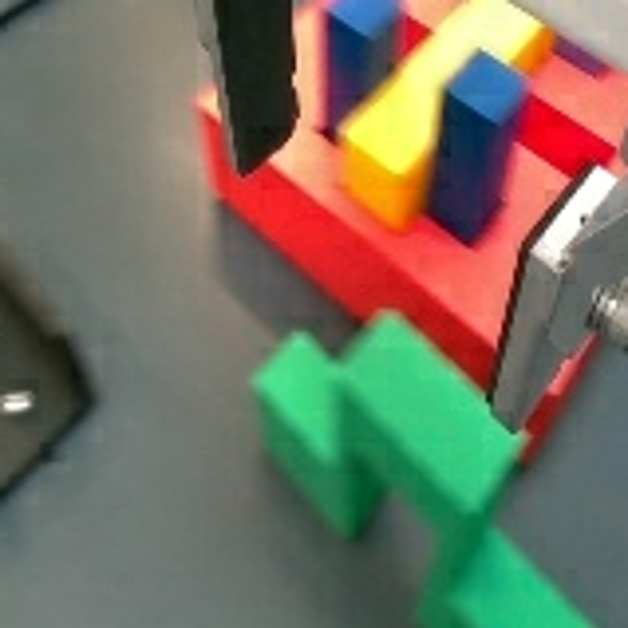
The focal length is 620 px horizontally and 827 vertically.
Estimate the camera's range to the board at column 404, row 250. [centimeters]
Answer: 30.4 centimetres
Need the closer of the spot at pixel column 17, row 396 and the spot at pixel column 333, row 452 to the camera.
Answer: The spot at pixel column 333, row 452
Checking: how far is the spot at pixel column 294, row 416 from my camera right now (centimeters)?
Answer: 27.3 centimetres
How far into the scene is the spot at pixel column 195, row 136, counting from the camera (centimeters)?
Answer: 43.0 centimetres
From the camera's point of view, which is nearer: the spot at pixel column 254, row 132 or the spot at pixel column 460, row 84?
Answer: The spot at pixel column 254, row 132
